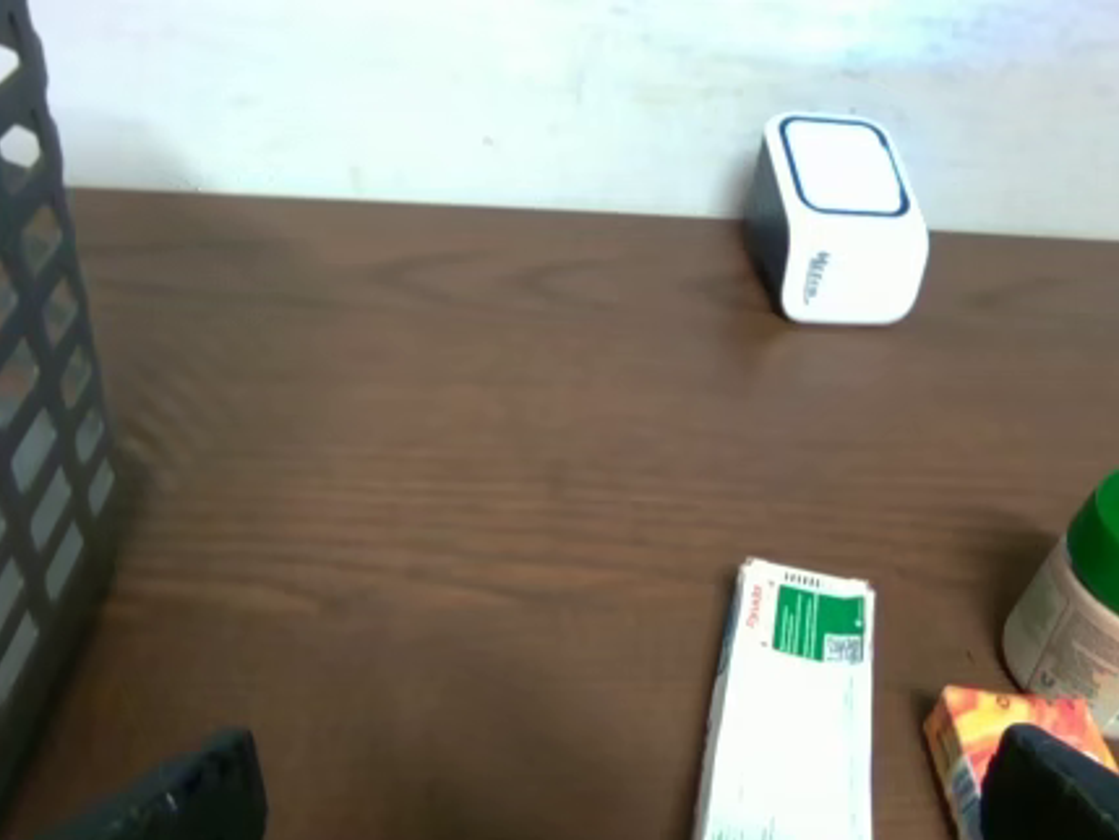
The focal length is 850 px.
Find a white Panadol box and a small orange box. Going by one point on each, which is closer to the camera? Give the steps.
White Panadol box: at (783, 830), depth ≈ 25.5 cm
Small orange box: at (974, 716), depth ≈ 28.6 cm
Compare the depths: 25.5 < 28.6
Closer: white Panadol box
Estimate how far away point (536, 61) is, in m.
0.54
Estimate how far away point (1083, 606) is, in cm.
29.1
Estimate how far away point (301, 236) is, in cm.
53.8
